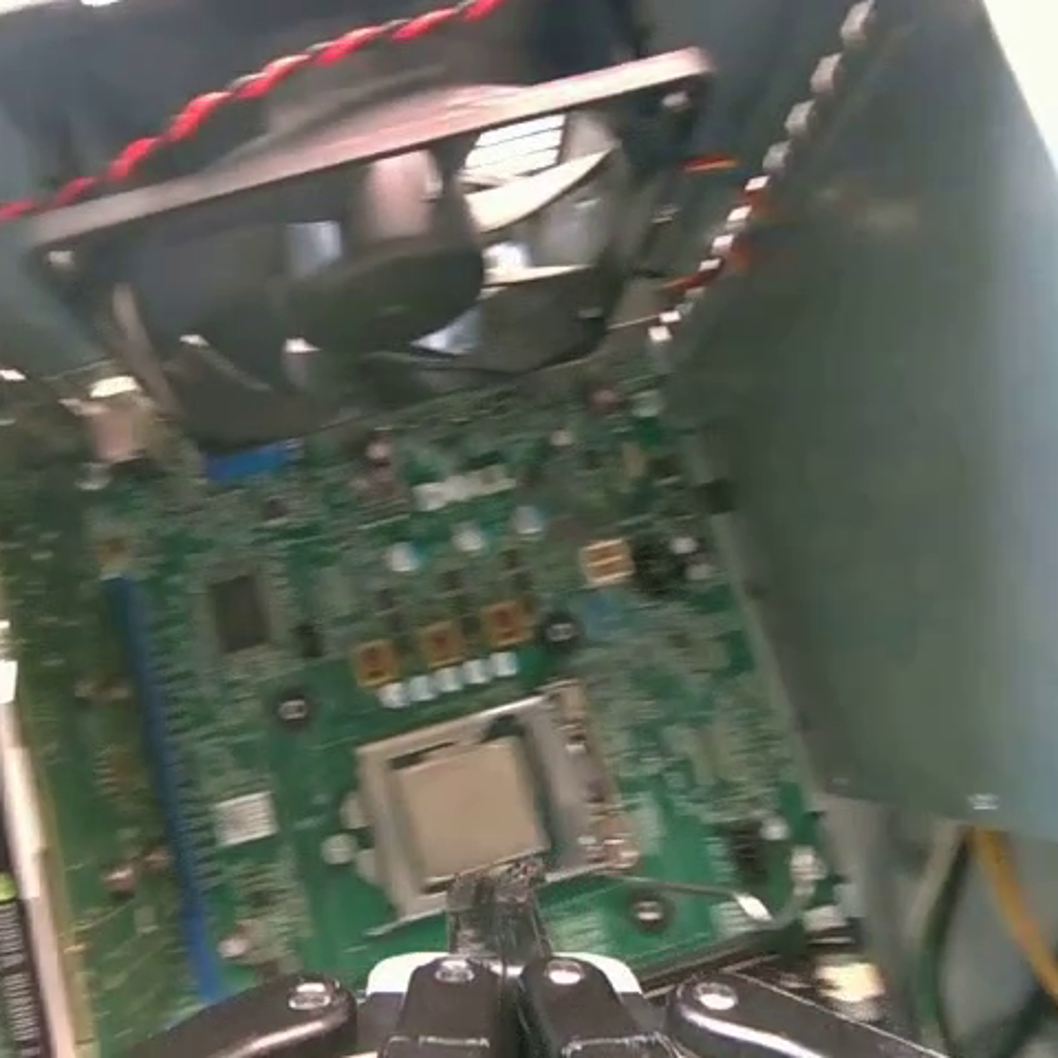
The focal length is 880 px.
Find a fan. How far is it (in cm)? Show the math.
Location: (404, 241)
Endpoints: (91, 310), (681, 146)
Span in pixels = √((681 - 91)² + (310 - 146)²) = 612 px
True span ≈ 9.0 cm
Depth = focal length · true span / span in pixels = 880 · 9.0 / 612 = 12.9 cm
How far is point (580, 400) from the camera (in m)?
0.252
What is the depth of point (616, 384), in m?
0.252
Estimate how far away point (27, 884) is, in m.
0.160
